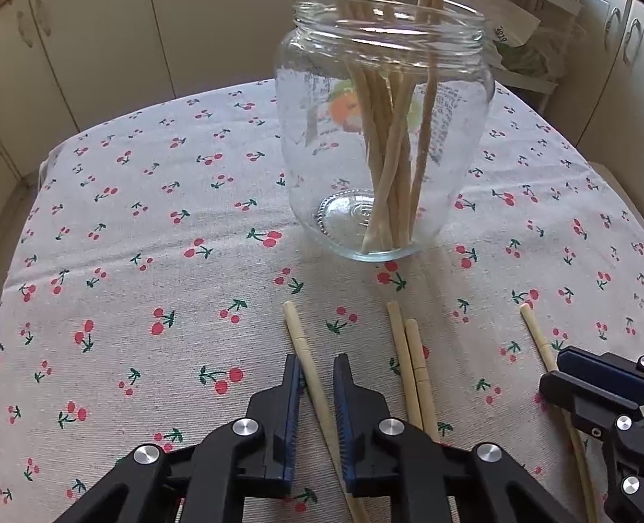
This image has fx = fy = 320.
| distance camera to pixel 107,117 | 78.0 cm. |
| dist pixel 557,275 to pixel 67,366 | 27.6 cm. |
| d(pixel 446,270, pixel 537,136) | 21.1 cm. |
